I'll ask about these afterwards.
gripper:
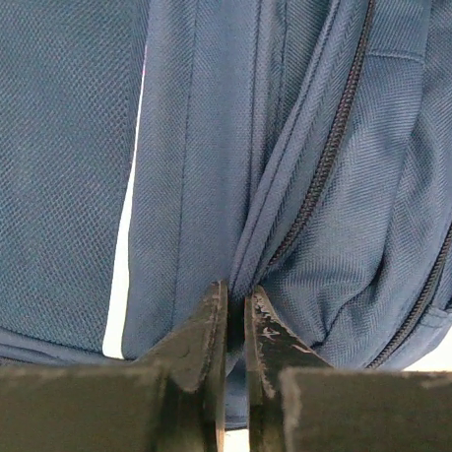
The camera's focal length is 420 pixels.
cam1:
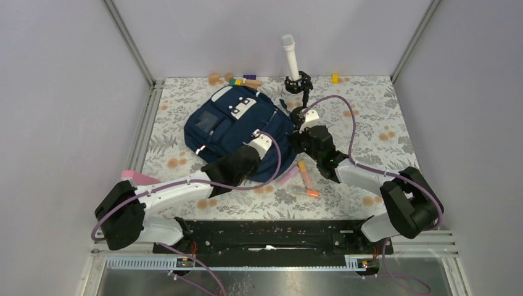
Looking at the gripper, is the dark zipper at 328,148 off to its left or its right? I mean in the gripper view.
Right.

